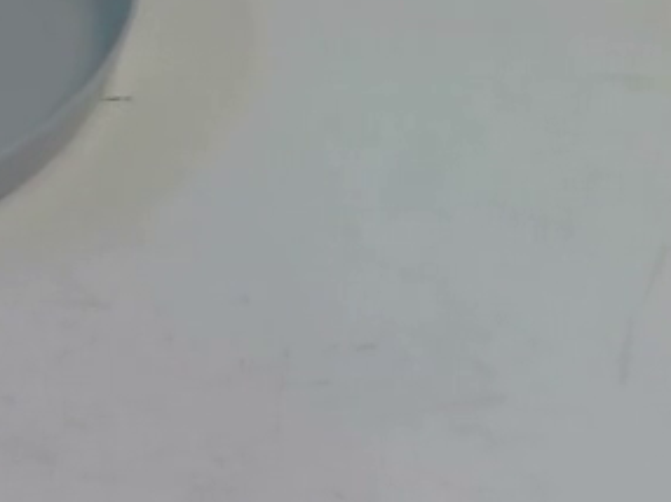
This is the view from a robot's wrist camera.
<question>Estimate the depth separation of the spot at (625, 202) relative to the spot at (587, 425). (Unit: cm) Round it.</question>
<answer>5</answer>
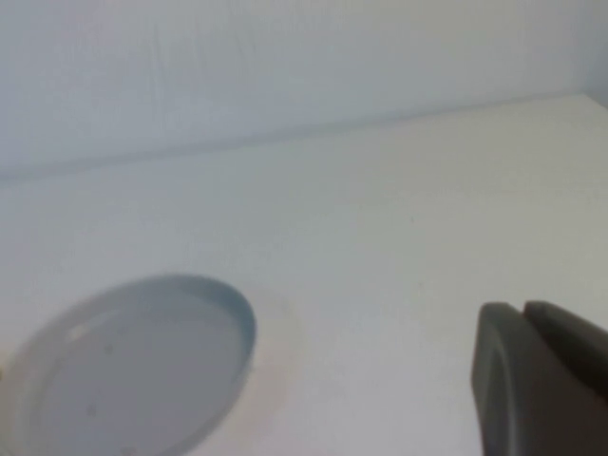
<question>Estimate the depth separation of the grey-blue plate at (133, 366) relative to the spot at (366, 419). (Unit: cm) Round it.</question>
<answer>5</answer>
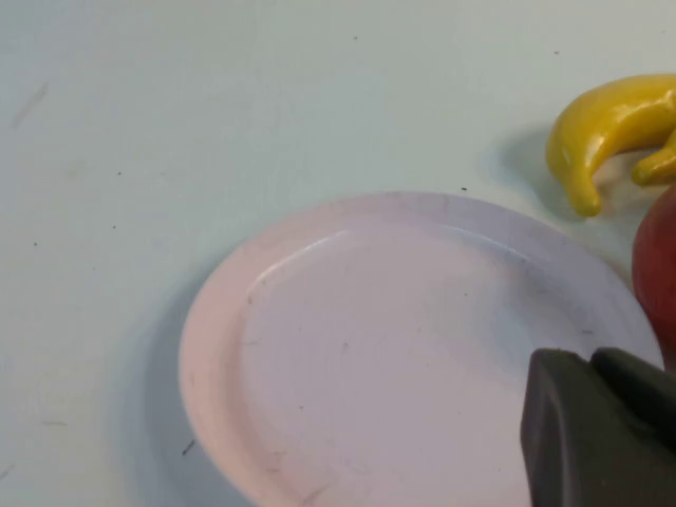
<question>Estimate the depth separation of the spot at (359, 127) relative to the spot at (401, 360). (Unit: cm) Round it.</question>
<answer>13</answer>
